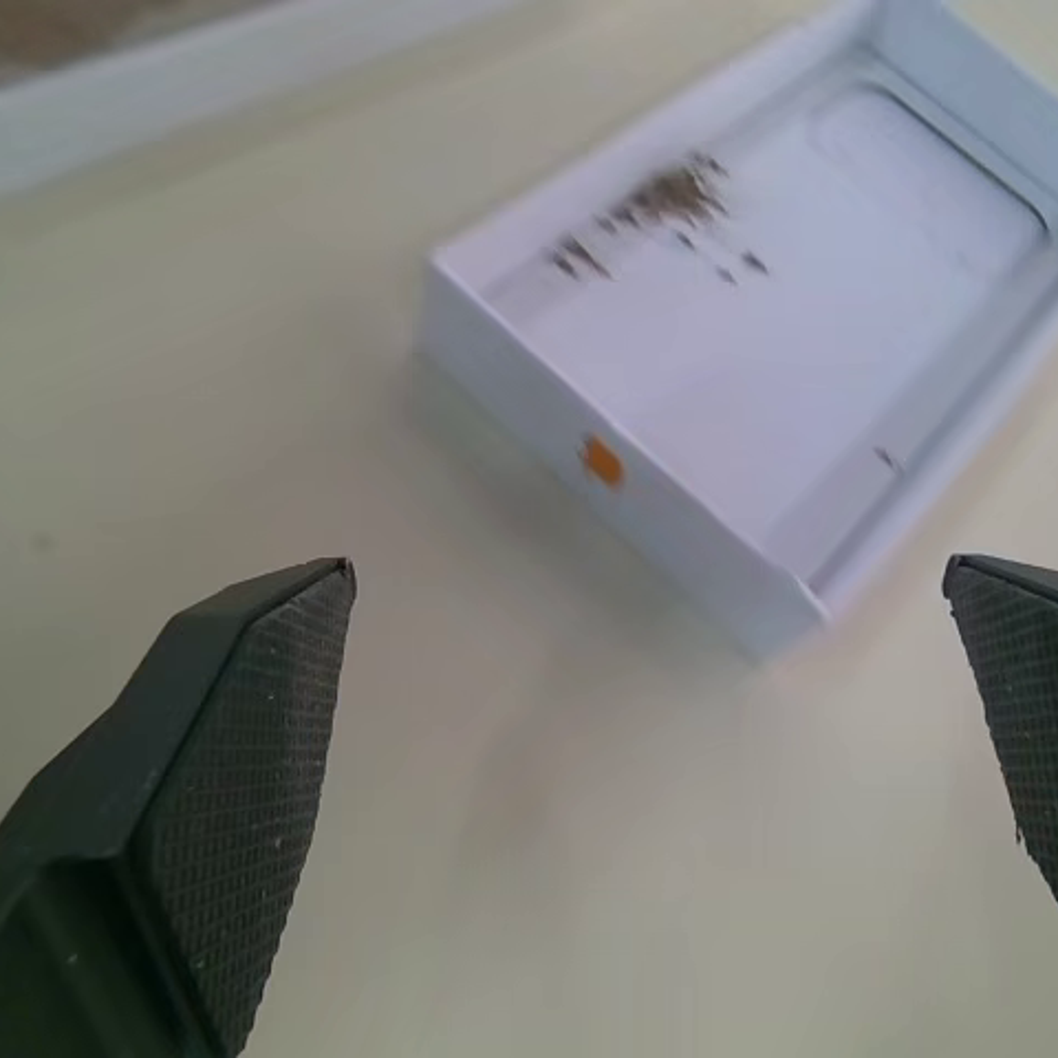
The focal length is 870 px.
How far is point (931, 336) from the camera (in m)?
0.237
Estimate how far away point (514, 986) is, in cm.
14.0
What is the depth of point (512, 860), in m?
0.150
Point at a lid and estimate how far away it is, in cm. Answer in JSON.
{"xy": [785, 307], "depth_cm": 22.8}
